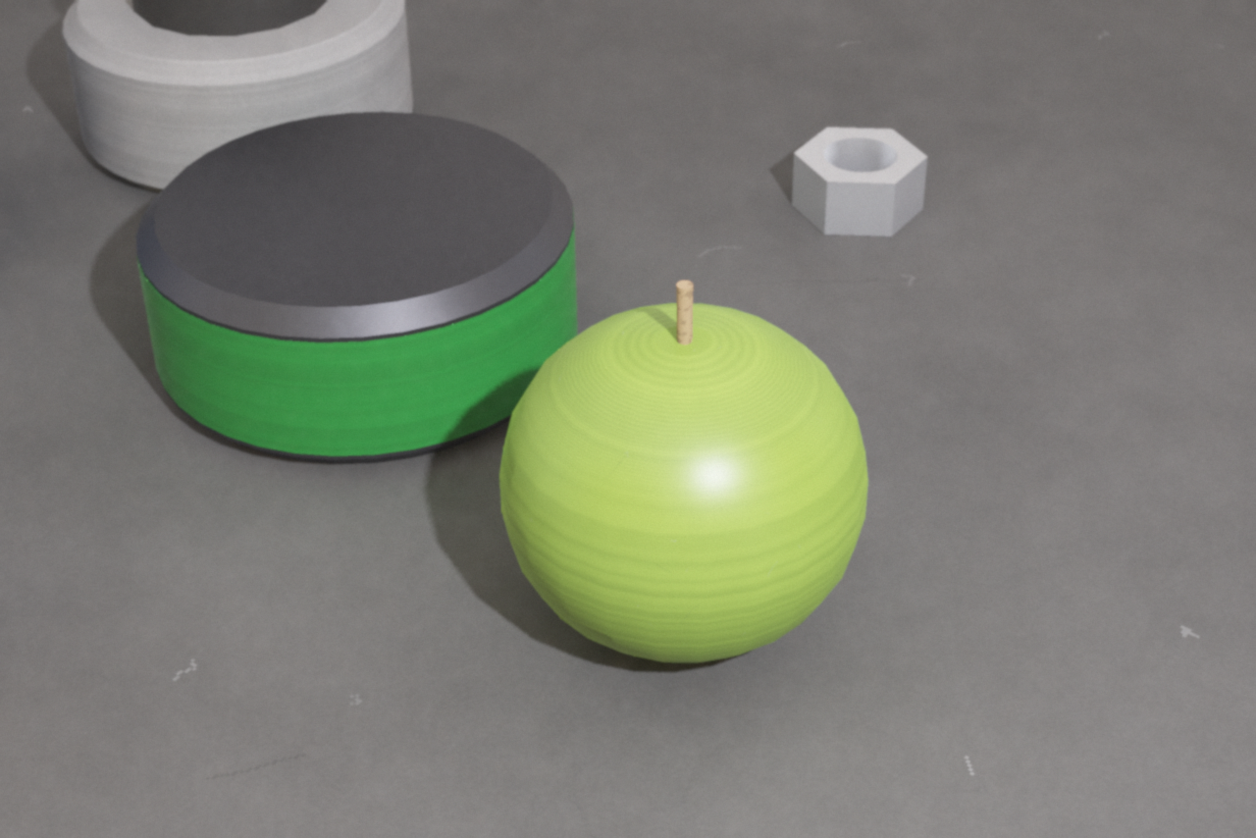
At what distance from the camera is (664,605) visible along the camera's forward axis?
306 millimetres

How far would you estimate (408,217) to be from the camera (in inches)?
15.20

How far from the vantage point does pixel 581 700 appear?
0.327 metres

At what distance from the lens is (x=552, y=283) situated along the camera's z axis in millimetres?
381

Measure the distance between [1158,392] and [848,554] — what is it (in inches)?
4.24

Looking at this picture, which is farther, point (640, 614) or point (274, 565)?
point (274, 565)

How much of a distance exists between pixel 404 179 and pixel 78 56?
0.105 m

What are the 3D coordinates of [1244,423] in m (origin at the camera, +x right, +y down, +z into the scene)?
(0.119, 0.001, 0.388)

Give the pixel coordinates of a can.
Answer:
[358, 285]

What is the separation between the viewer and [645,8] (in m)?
0.549

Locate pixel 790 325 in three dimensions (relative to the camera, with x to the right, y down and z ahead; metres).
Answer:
(0.034, -0.019, 0.418)

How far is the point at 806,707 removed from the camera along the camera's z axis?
32.5 centimetres

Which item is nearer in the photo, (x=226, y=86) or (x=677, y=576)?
(x=677, y=576)

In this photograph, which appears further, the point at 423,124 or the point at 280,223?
the point at 423,124

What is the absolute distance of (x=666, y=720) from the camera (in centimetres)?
32.3

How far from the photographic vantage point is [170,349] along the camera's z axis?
38.0 centimetres

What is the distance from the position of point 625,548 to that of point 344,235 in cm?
10.9

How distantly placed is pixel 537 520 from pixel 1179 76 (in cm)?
27.3
